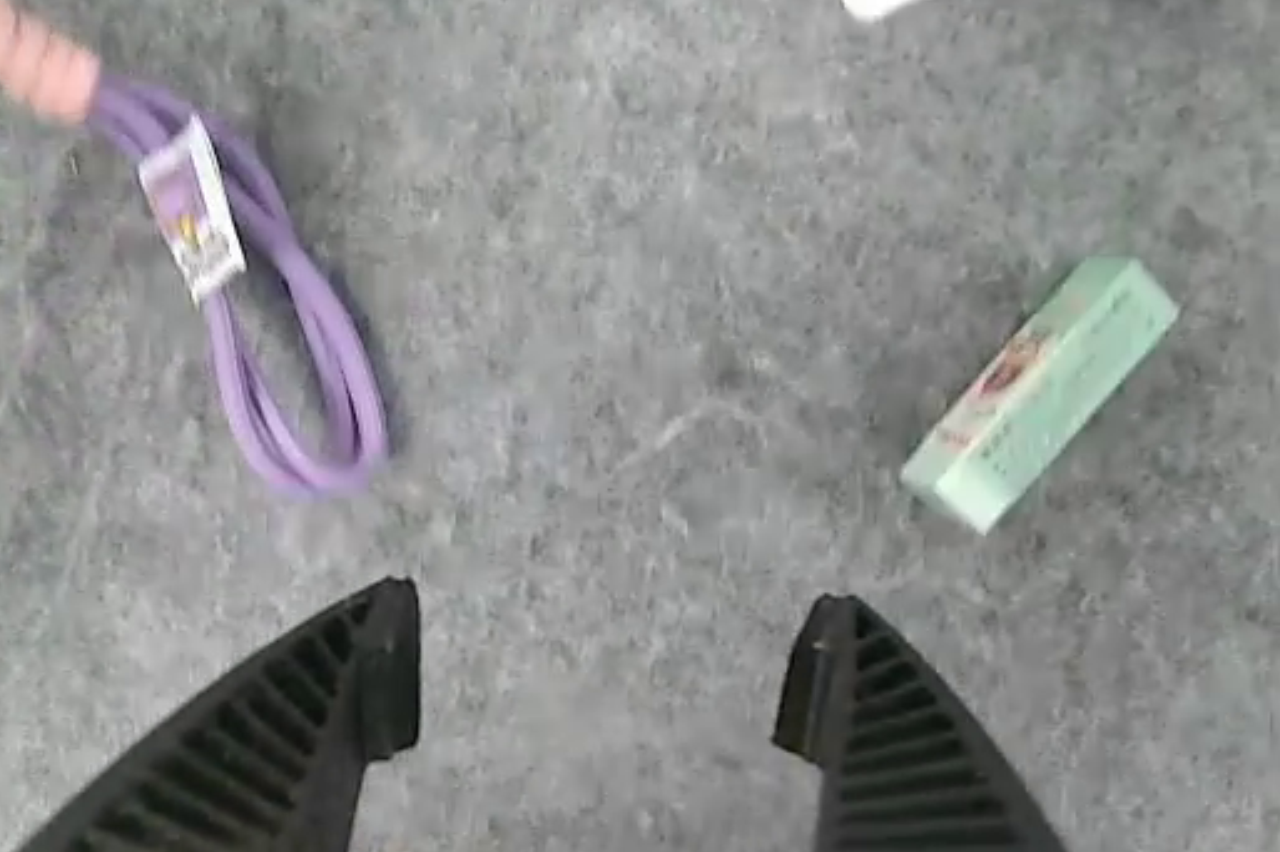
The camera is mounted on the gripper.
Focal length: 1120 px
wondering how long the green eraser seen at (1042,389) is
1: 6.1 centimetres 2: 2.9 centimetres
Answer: 1
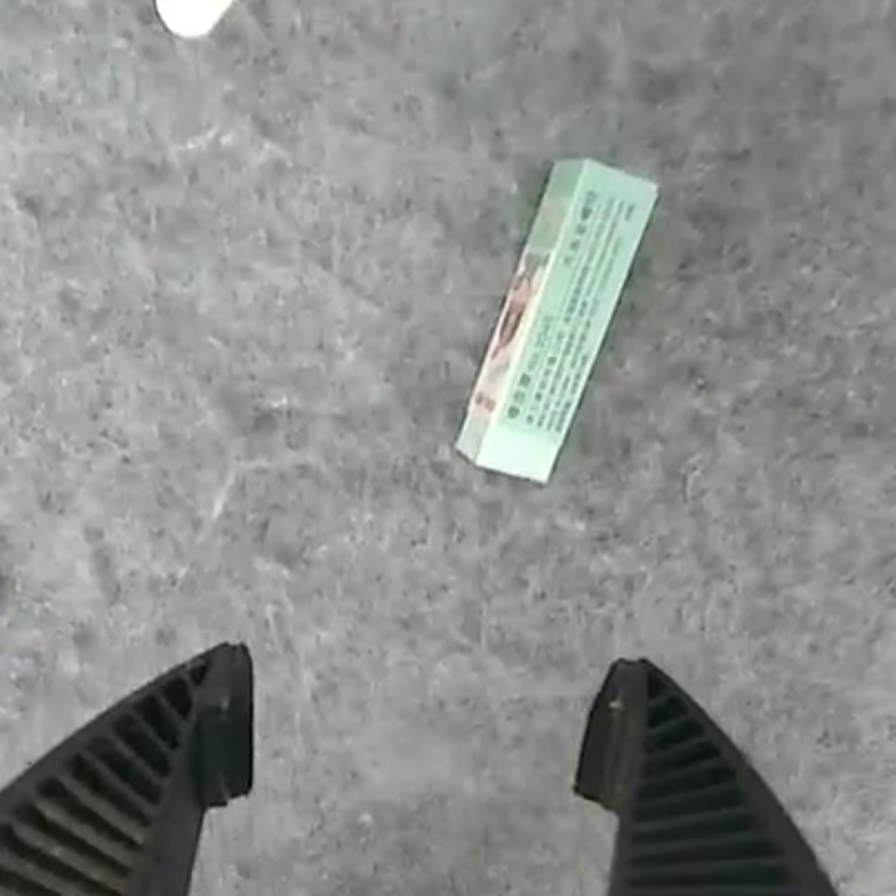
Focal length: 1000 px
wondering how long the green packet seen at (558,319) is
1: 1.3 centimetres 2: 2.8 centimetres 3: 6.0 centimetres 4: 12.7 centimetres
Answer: 3
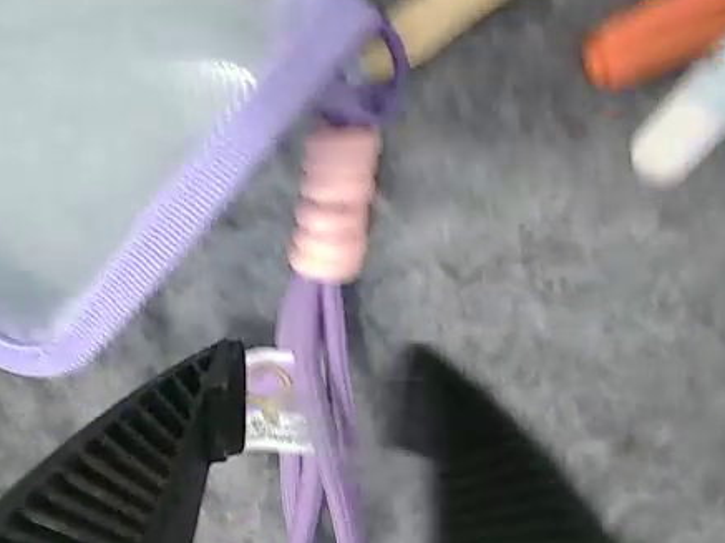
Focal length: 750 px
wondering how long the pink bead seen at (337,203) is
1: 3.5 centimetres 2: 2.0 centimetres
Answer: 1
